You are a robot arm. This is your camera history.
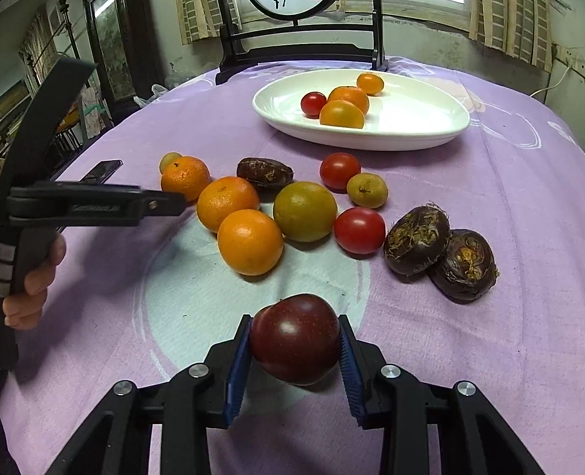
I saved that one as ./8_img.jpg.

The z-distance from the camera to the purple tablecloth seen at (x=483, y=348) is 0.10m.
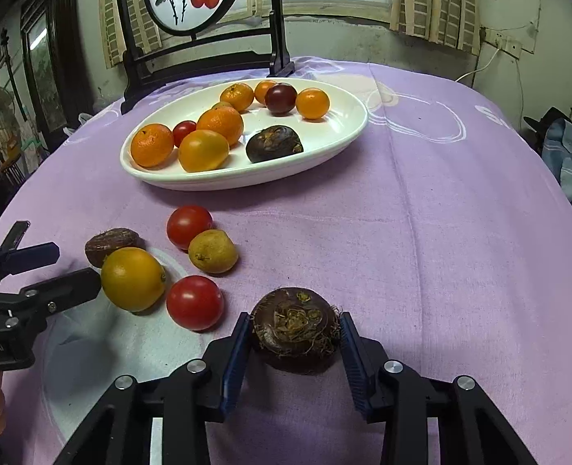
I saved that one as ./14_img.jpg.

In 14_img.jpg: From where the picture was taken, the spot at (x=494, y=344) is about 0.10m away.
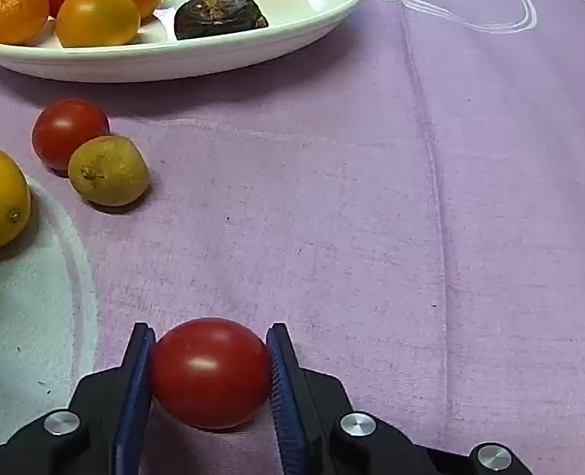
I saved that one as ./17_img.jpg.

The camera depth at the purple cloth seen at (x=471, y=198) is 0.18m.
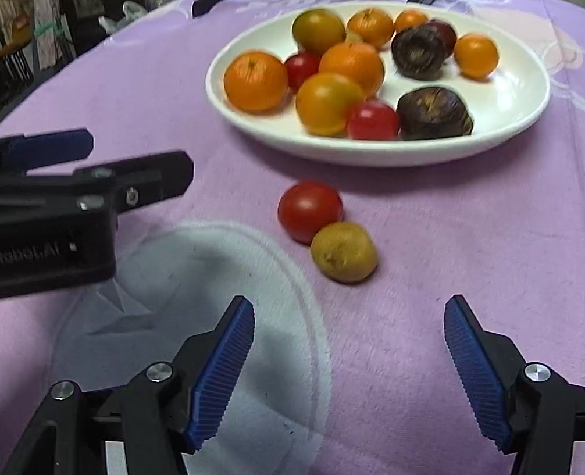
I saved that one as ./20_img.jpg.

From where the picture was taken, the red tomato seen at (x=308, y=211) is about 0.16m away.
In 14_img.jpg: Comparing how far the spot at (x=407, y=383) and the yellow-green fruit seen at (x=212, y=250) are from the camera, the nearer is the spot at (x=407, y=383).
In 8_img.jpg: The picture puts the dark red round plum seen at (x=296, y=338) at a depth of 0.09m.
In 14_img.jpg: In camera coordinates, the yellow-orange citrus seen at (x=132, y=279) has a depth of 0.12m.
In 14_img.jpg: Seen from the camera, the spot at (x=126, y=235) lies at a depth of 0.14m.
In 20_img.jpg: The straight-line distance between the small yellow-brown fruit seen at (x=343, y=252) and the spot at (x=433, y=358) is 0.06m.
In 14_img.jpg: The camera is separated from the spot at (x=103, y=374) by 0.10m.
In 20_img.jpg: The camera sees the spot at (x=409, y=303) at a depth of 0.15m.
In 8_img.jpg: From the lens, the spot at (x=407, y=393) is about 0.06m away.
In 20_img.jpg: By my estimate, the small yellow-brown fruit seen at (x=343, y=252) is 0.15m from the camera.
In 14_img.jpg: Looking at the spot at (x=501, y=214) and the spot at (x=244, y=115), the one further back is the spot at (x=244, y=115).
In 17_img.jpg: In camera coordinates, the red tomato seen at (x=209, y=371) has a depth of 0.10m.
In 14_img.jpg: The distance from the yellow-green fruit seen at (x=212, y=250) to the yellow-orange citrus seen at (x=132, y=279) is 0.05m.
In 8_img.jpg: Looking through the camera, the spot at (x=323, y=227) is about 0.15m away.
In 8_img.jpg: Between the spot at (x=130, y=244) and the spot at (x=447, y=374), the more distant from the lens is the spot at (x=130, y=244).
